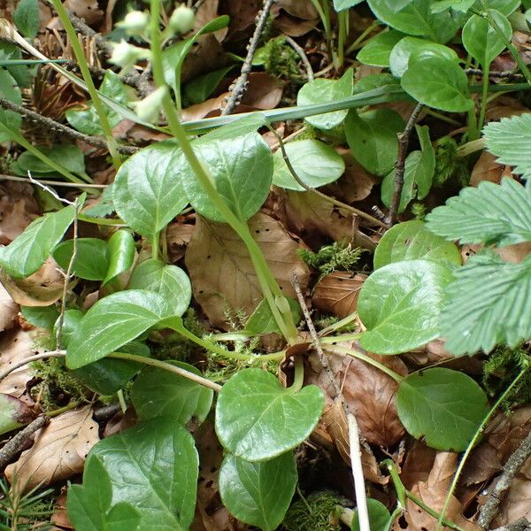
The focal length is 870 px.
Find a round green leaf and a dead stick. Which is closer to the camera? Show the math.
Round green leaf: at (153, 473), depth ≈ 31.9 cm
Dead stick: at (402, 163), depth ≈ 36.0 cm
Compare the depths: 31.9 < 36.0
Closer: round green leaf
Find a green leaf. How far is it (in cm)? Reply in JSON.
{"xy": [265, 415], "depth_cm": 30.5}
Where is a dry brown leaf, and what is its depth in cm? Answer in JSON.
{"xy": [236, 267], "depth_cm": 38.3}
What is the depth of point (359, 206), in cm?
39.8
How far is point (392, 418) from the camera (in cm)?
33.4
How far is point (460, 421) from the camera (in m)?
0.320
